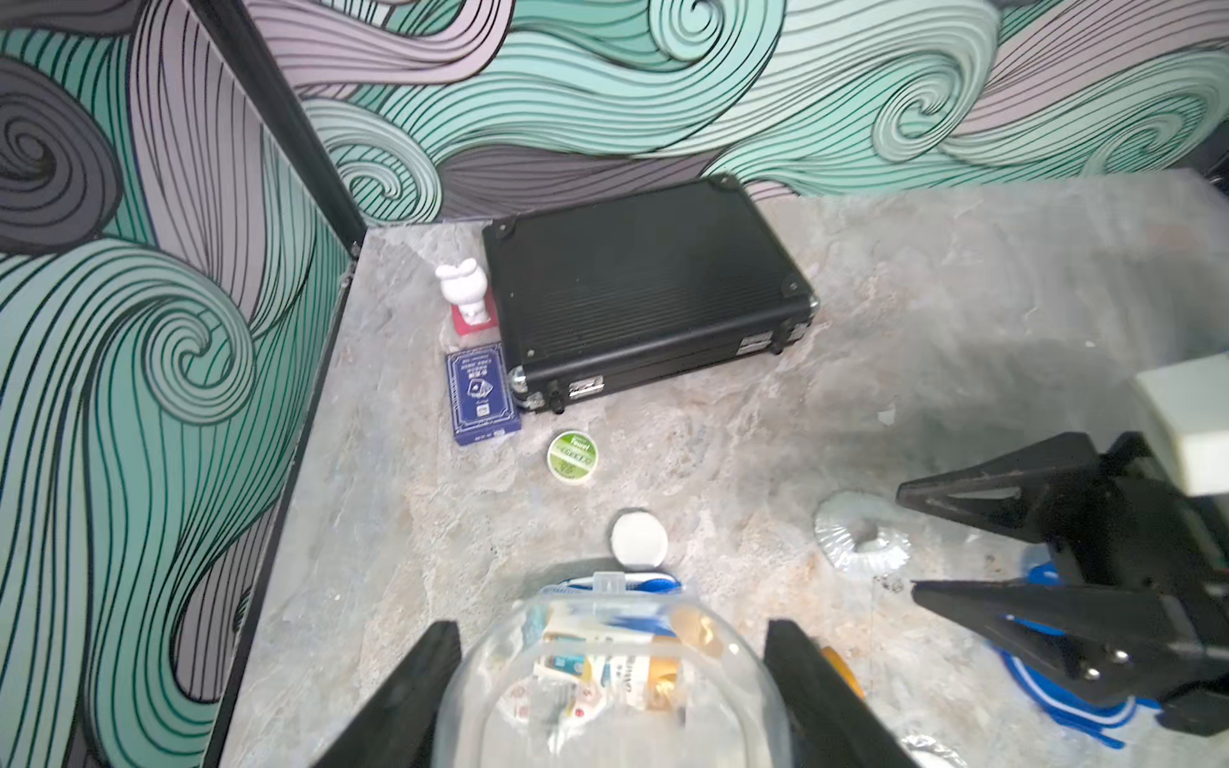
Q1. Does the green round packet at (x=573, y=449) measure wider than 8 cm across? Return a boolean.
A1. false

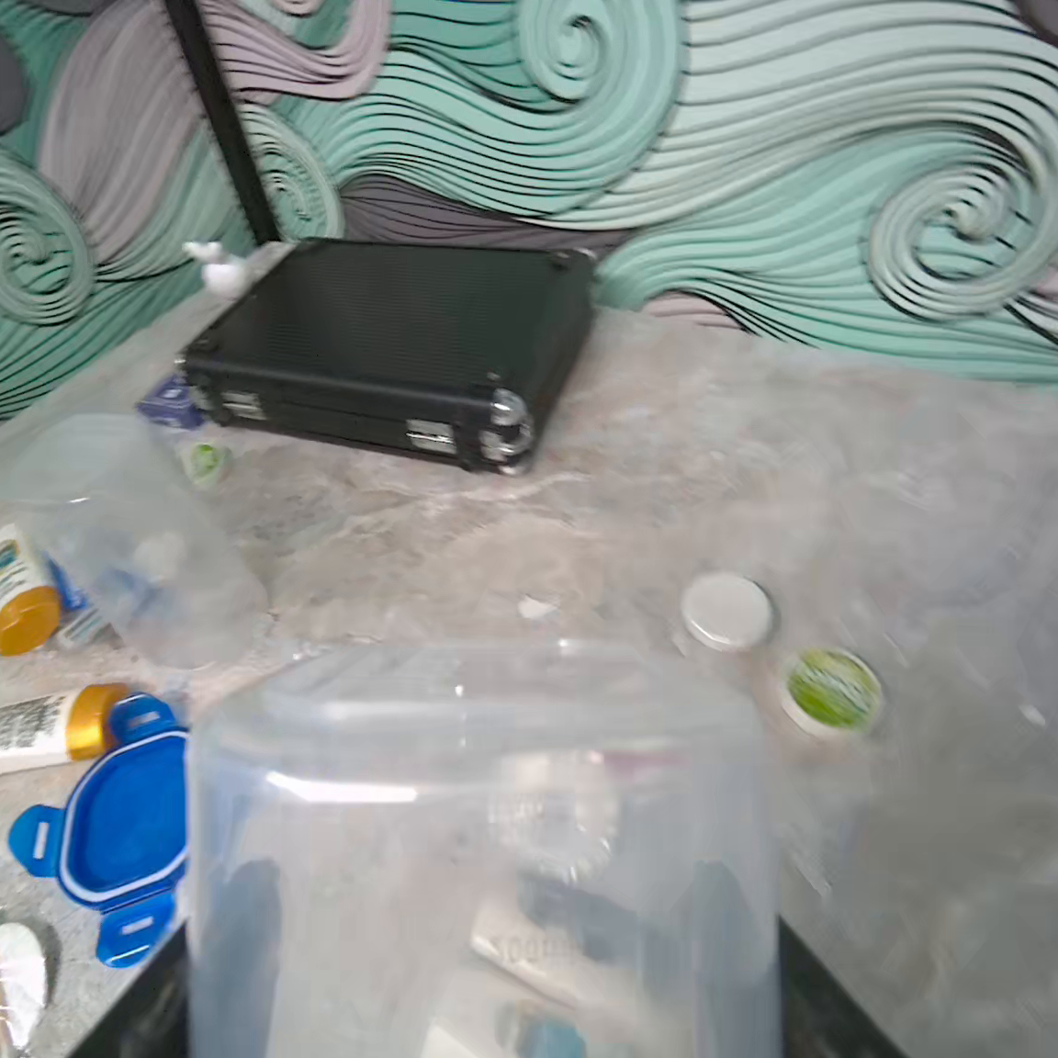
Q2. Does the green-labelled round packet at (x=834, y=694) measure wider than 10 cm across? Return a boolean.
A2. false

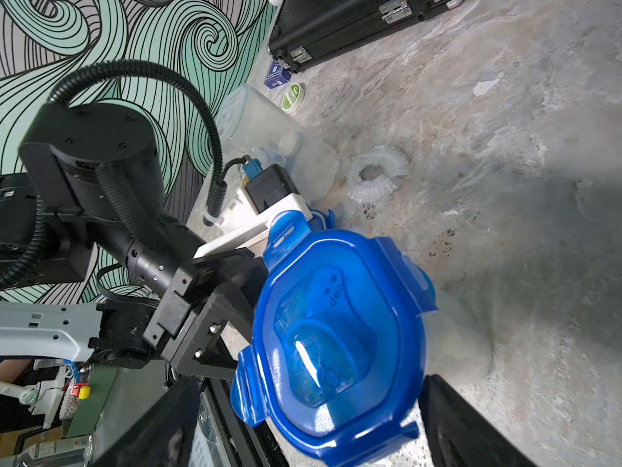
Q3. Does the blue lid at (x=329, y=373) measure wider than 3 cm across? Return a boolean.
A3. true

